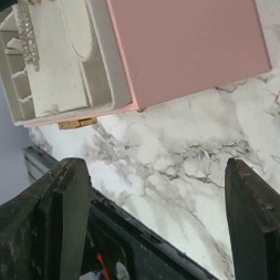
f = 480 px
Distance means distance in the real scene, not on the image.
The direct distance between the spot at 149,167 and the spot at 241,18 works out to 0.196 metres.
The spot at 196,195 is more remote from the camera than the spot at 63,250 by 0.230 metres.
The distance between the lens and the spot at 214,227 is 0.337 metres.
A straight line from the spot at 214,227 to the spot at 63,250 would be 0.234 metres long.
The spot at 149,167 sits 0.402 metres from the camera.
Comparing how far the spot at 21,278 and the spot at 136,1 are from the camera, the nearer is the spot at 21,278.
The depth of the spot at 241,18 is 0.228 metres.
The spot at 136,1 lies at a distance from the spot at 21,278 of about 0.144 metres.
